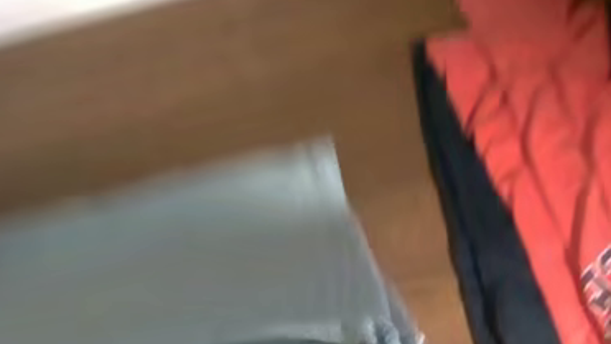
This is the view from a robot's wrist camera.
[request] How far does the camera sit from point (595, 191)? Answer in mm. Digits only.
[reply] 457
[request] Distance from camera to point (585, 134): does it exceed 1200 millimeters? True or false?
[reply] false
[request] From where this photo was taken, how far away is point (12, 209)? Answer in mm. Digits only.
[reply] 554
